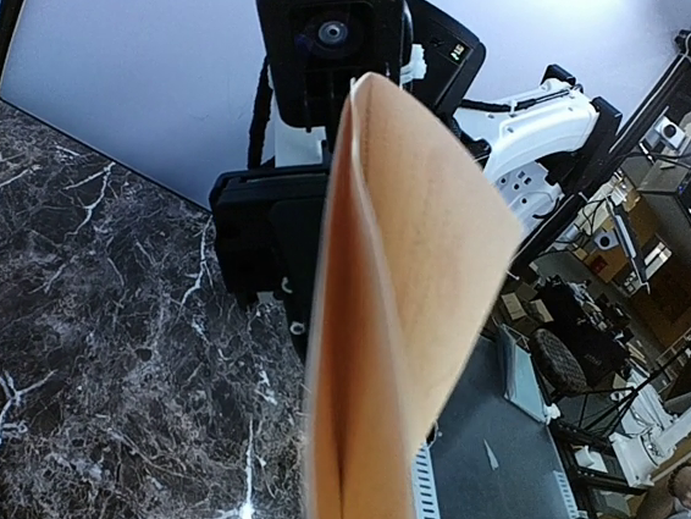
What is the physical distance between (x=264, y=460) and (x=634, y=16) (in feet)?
2.750

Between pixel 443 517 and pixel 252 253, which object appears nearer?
pixel 252 253

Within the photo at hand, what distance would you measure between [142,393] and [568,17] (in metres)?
0.758

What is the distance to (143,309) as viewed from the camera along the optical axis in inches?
16.02

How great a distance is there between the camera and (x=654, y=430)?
784 millimetres

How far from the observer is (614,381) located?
3.356 metres

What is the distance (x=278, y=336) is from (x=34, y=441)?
31.3cm

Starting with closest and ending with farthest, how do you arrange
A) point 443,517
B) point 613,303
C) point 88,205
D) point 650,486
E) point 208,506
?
1. point 208,506
2. point 443,517
3. point 88,205
4. point 650,486
5. point 613,303

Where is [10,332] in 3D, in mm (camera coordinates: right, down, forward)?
(-295, 65, 283)

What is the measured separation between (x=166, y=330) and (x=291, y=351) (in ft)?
0.514

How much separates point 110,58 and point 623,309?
4558mm

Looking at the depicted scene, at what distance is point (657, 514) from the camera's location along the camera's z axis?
0.674 m

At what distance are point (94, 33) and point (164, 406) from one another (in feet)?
1.827

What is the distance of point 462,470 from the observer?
0.505 m

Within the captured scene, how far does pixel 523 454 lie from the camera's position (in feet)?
2.027

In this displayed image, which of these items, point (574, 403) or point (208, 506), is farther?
point (574, 403)

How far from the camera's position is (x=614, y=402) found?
2865 millimetres

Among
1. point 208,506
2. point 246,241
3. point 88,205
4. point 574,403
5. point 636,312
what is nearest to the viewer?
point 246,241

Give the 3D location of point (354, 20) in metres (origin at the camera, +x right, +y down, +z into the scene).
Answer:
(0.003, -0.062, 0.097)

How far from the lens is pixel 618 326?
3.364m

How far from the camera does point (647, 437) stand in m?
0.780

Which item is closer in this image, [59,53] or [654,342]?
[59,53]

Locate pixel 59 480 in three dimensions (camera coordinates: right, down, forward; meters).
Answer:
(-0.212, 0.166, 0.231)
